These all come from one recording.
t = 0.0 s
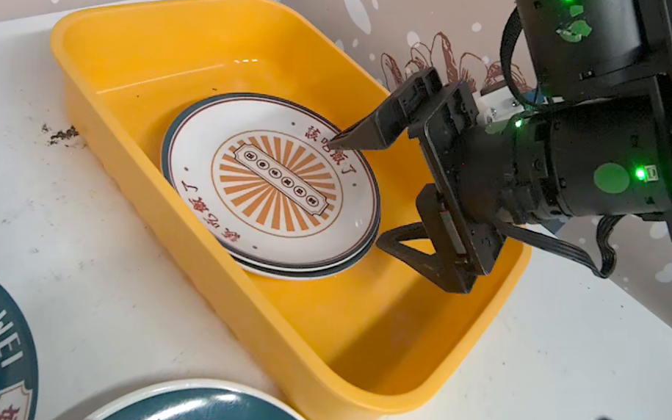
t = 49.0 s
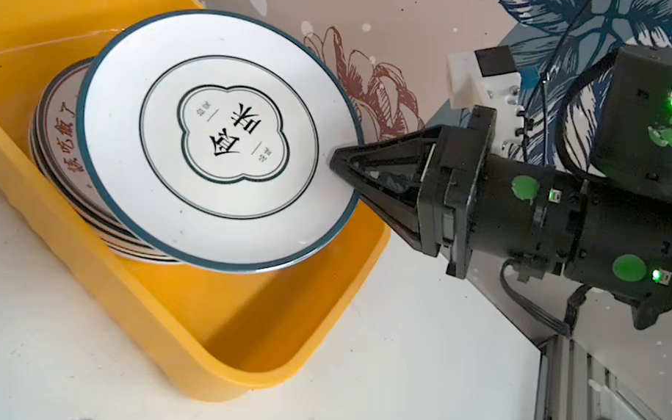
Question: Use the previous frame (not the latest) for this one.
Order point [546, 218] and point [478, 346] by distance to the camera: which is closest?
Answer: Point [546, 218]

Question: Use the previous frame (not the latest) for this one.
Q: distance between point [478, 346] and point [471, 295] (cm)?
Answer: Approximately 4.4 centimetres

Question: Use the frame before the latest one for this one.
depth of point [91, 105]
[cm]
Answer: Approximately 31.1 centimetres

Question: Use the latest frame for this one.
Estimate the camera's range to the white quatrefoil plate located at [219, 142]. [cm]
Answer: Approximately 31.5 centimetres

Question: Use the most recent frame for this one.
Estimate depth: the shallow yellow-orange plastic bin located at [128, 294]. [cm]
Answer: Approximately 29.5 centimetres

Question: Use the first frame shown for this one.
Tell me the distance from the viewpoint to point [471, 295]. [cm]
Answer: Approximately 39.2 centimetres

